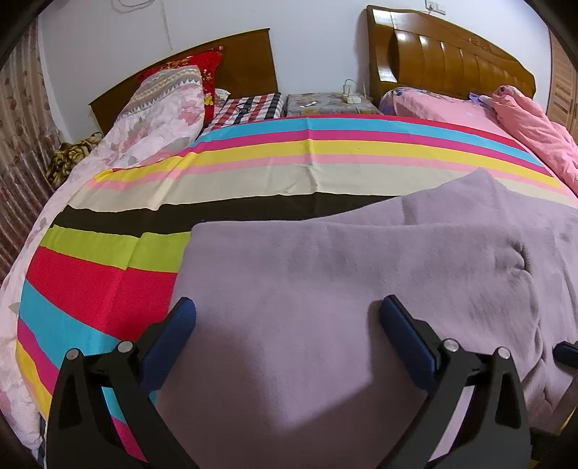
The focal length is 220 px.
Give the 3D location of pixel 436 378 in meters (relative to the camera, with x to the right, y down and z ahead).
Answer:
(0.052, 0.049, 0.052)

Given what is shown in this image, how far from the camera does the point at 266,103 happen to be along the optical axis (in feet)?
3.417

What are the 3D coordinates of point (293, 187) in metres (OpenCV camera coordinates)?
(0.007, -0.049, 0.216)

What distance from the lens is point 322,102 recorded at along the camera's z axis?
103.8 centimetres

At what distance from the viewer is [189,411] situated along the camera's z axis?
2.98 inches

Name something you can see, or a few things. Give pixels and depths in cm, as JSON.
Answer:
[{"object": "wooden headboard", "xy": [246, 61], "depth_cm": 101.4}, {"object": "lilac pants", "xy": [343, 274], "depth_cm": 11.0}, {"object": "striped bed cover", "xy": [108, 281], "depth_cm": 16.0}]

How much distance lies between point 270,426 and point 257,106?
1.240m

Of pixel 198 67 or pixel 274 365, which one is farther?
pixel 198 67

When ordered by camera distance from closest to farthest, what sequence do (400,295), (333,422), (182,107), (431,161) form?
1. (333,422)
2. (400,295)
3. (431,161)
4. (182,107)

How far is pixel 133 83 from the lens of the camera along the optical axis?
3.185 feet

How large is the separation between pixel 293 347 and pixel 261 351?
0.047 ft

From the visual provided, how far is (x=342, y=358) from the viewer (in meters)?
0.088

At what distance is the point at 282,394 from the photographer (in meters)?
0.080

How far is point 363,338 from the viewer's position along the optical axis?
0.093m

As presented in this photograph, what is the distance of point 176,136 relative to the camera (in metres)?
0.709

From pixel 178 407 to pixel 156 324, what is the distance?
1.87 inches

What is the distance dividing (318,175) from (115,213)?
0.865ft

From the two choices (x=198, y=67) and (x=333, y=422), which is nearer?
(x=333, y=422)
